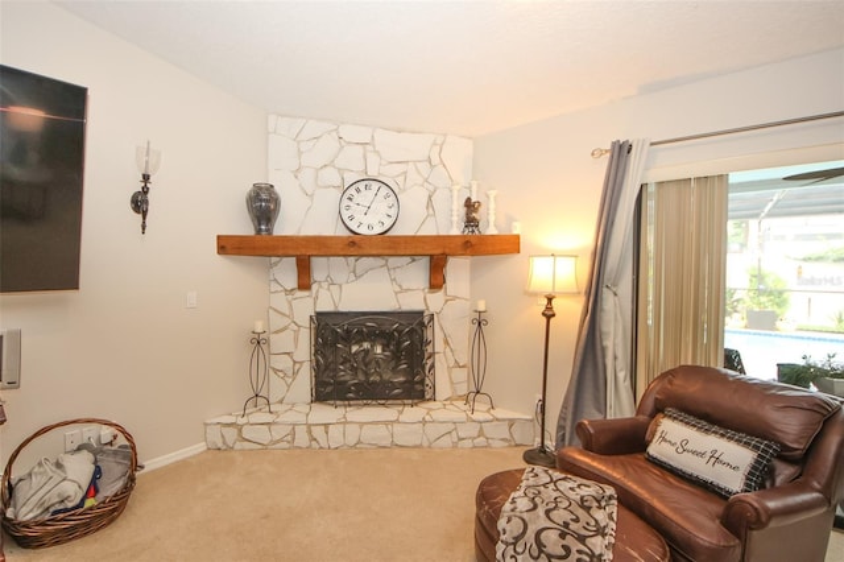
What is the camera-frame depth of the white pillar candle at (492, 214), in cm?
326.8
